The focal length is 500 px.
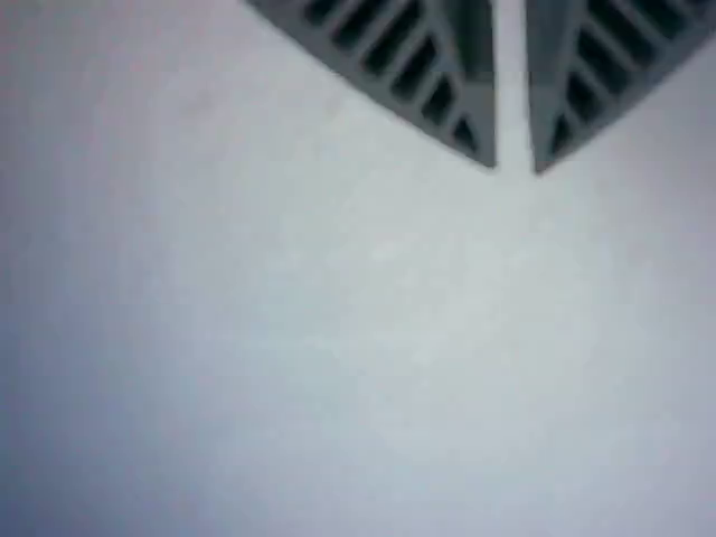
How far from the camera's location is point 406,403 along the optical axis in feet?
0.570

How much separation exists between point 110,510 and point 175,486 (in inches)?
0.84

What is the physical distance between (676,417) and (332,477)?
0.113m

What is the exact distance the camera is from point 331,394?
0.178 m

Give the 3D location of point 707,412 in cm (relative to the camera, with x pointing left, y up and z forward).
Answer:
(-11.4, -4.7, 16.5)

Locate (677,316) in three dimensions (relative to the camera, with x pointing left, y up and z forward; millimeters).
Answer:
(-115, -17, 182)

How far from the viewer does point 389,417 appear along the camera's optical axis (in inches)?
6.77

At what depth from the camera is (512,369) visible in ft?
0.580

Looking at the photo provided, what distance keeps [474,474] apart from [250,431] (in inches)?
2.97

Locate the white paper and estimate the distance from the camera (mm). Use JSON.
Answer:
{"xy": [335, 358], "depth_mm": 184}

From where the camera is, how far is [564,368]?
0.577 feet

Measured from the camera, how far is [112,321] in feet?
0.652

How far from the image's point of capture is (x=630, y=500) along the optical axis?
0.505 ft

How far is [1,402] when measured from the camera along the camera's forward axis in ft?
0.608

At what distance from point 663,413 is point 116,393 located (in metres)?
0.188
